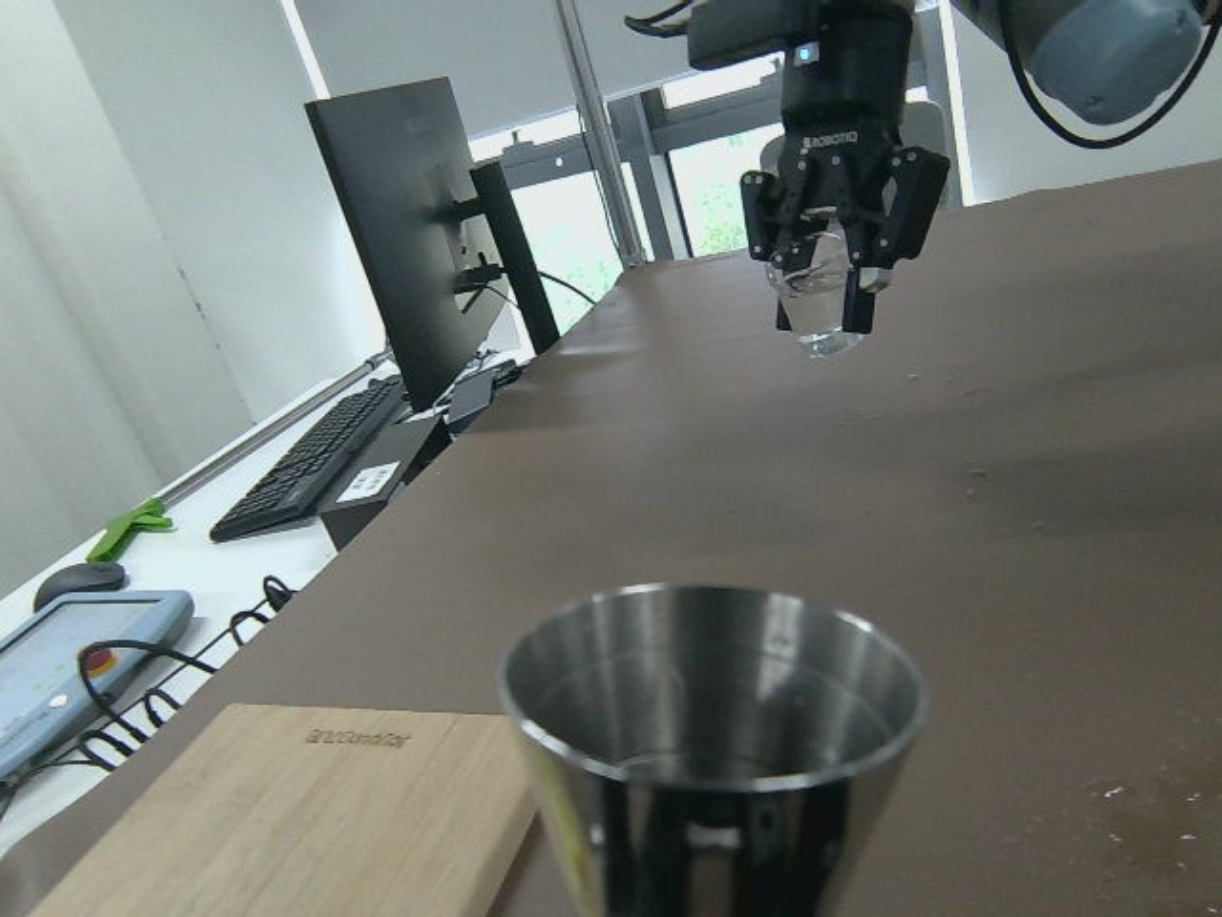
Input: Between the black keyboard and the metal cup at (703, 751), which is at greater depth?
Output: the black keyboard
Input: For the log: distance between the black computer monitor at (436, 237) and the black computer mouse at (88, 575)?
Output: approx. 58.6 centimeters
